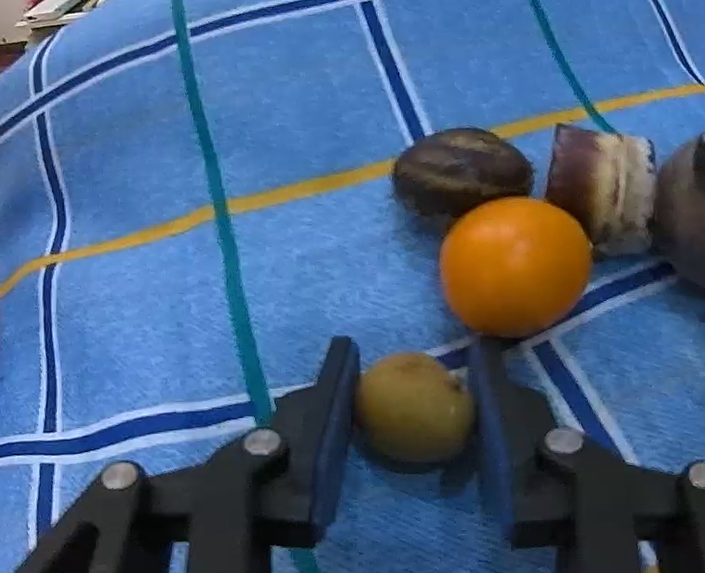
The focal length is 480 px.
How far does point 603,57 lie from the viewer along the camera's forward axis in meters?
0.182

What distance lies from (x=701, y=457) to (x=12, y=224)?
27.9 cm

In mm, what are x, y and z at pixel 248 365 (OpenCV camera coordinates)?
(-30, 23, 134)

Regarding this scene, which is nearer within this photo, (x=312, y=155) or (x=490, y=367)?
(x=490, y=367)

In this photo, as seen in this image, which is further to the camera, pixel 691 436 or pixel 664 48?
pixel 664 48

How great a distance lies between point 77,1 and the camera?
4.709 feet

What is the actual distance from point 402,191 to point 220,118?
0.275 feet

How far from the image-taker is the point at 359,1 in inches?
6.98

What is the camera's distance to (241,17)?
175mm

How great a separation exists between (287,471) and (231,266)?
0.090 m

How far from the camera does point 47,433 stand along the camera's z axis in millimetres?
129

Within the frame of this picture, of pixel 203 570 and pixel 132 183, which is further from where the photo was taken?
pixel 132 183

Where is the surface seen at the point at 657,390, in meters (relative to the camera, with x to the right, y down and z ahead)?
(0.083, 0.032, 0.111)

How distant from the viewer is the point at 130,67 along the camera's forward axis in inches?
6.83

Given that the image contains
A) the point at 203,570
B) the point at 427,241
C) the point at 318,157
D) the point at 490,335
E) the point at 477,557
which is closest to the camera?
the point at 203,570

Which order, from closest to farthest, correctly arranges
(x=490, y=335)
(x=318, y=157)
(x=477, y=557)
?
(x=477, y=557) → (x=490, y=335) → (x=318, y=157)

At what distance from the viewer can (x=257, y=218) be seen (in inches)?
6.55

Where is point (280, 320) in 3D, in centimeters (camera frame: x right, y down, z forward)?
(-2.2, 1.0, 14.2)

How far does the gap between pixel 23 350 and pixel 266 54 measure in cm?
15.2

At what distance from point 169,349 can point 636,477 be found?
0.420 ft

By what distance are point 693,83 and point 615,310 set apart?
0.152 meters

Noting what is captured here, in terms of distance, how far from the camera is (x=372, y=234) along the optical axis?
157 mm

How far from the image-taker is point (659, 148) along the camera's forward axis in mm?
160
